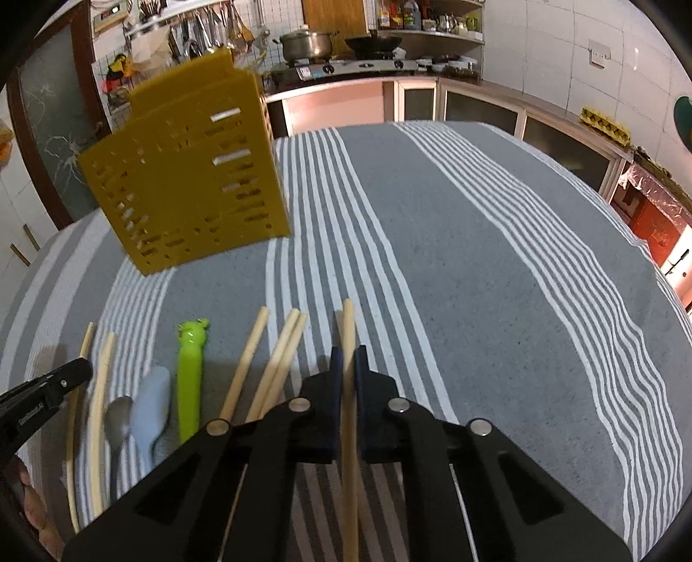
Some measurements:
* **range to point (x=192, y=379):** 0.12 m
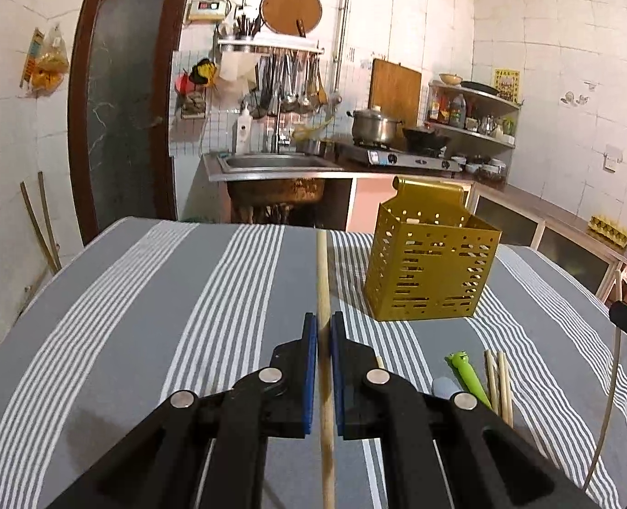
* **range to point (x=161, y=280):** 0.36 m
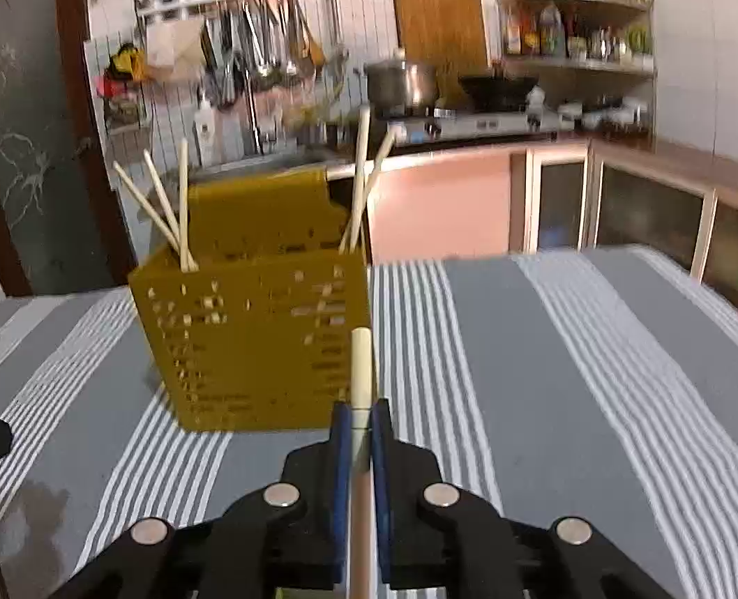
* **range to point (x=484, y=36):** 1.63 m
